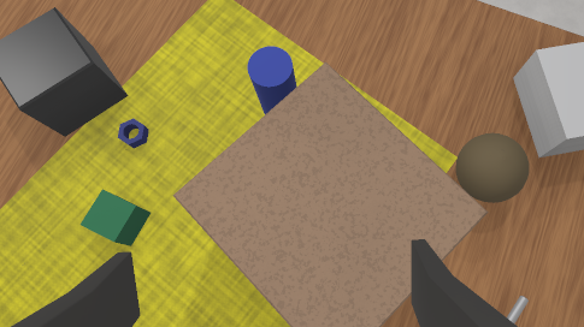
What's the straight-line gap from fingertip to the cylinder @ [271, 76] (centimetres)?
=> 13
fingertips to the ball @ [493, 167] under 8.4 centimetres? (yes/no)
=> no
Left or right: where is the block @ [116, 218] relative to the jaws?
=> left
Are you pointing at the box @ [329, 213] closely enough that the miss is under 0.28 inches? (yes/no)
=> no
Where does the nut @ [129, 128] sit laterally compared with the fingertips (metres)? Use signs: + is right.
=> -0.12
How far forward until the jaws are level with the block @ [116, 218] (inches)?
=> 5
